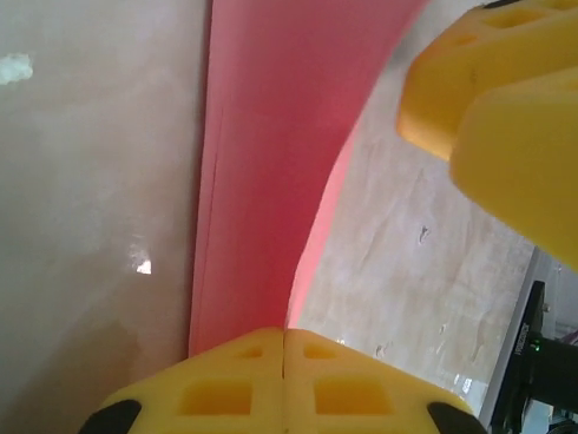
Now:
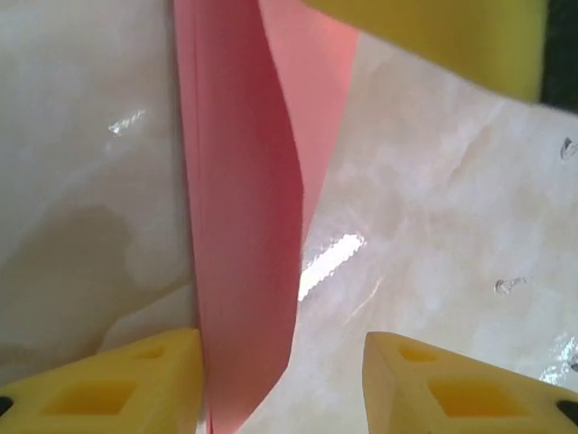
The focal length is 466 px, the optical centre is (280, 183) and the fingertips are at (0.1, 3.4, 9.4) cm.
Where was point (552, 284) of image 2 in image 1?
[406, 342]
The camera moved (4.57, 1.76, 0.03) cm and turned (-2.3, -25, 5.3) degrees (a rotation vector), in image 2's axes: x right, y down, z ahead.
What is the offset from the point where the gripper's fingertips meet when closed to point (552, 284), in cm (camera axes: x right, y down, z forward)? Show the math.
Same point in image 1: (406, 342)
Lens distortion: small
With the camera's turn undone = (406, 342) rotated by (2.3, 25, -5.3) degrees = (688, 334)
Disparity in x = 688 - 552 = 136 px
Pixels from centre = 688 - 280 = 408 px
Depth = (focal length * move right - pixels from centre * move ahead) / disparity = (466 * 4.57 - 408 * 0.03) / 136 = (2129.62 - 12.24) / 136 = 2117.38 / 136 = 15.6 cm
Right of the camera = (x - centre x) * depth / focal length = (552 - 280) * 15.6 / 466 = 9.1 cm
Down from the camera = (y - centre y) * depth / focal length = (284 - 183) * 15.6 / 466 = 3.4 cm
From the fingertips = (right, down, depth) - fingertips = (9.1, 3.4, 15.6) - (0.1, 3.4, 9.4) = (9.0, 0.0, 6.2) cm
Between the fingers? no
